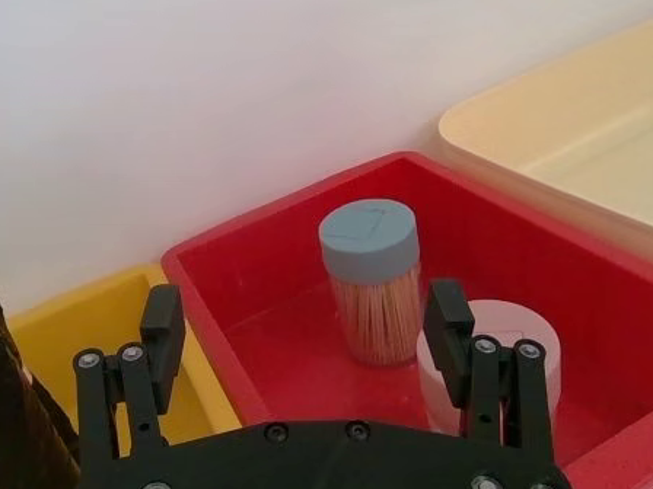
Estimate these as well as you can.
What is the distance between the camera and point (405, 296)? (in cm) Around 30.5cm.
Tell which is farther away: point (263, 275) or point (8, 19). Point (263, 275).
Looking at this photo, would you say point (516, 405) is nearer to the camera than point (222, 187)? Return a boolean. True
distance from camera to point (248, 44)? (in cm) Around 33.4cm.
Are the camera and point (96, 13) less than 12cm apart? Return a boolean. False
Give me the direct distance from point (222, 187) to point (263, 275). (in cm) Around 6.4cm.
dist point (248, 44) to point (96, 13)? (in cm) Around 8.8cm.
